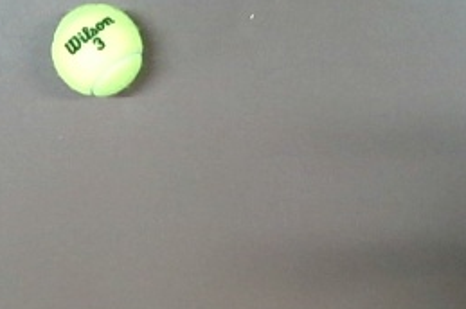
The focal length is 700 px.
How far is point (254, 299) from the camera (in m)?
0.62
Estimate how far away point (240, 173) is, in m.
0.59
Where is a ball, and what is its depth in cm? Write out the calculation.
Pixel: (98, 47)
Edge pixels: (98, 4), (98, 96)
Size in the image = 96 − 4 = 92 px
Physical size ≈ 6.7 cm
Depth = focal length × physical size / size in the image = 700 × 6.7 / 92 = 51.0 cm
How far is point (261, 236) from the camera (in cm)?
60.1
